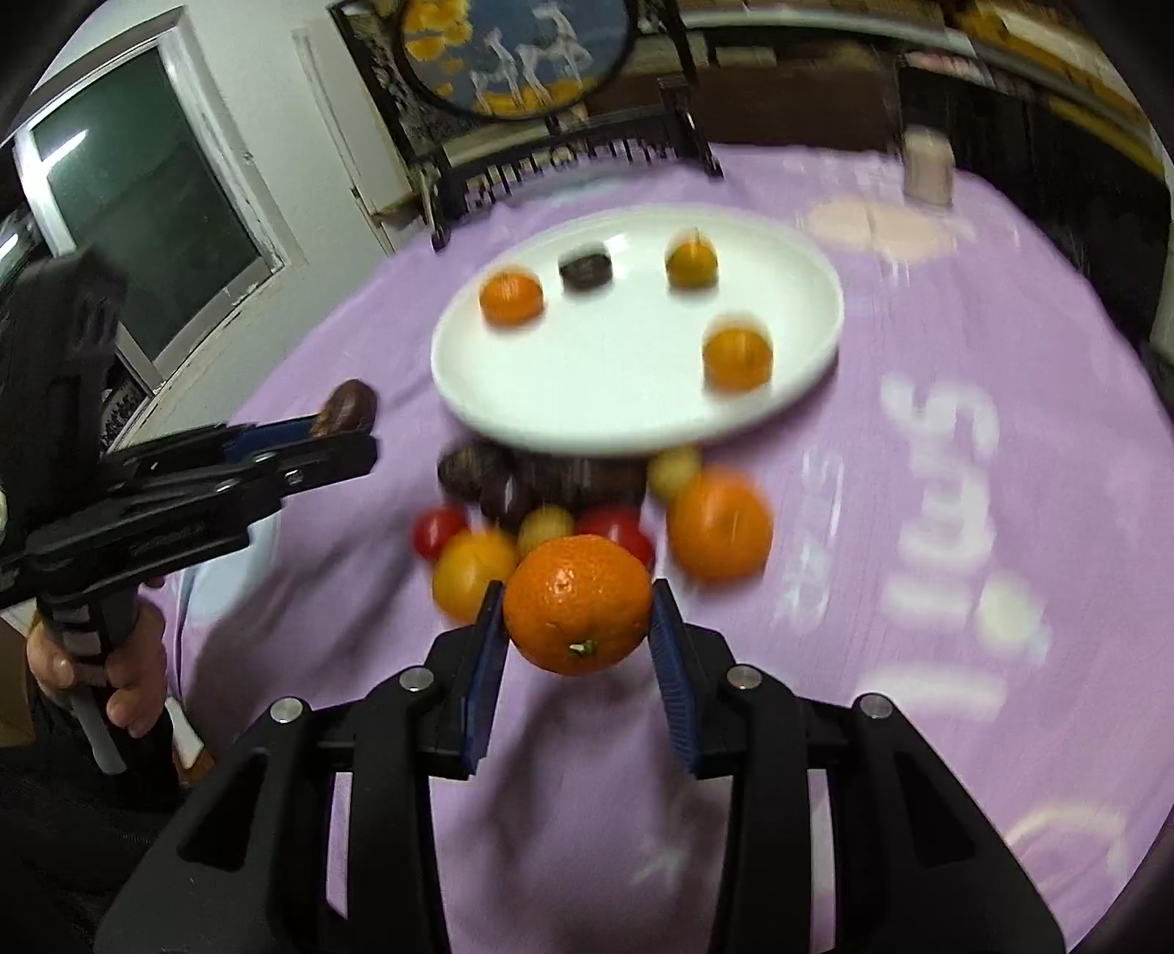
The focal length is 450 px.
Question: Estimate the orange at (577, 604)'s real width, not how big it looks in the image. Report lengths in inches. Digits only.
Answer: 1.4

Question: Depth to the white plate, please. Report lengths in inches. Digits only.
Answer: 9.8

Question: Estimate the real-world distance between the white plate at (605, 376) and the orange at (577, 604). Report lengths in inches. Digits only.
Answer: 6.9

Question: Say the depth of the orange at (577, 604). Report lengths in inches. Digits only.
Answer: 3.9

